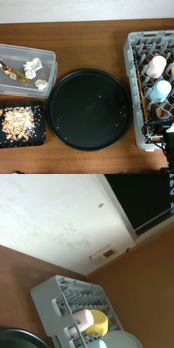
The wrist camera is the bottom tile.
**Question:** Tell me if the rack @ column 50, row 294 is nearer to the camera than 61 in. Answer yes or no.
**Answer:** yes

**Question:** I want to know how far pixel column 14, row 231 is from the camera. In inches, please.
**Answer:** 26.0 in

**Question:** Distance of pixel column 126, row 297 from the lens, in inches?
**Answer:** 46.5 in

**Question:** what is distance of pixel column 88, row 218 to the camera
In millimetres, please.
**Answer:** 780 mm

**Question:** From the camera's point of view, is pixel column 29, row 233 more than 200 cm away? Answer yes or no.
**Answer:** no

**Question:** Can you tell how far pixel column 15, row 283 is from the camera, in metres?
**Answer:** 0.643 m

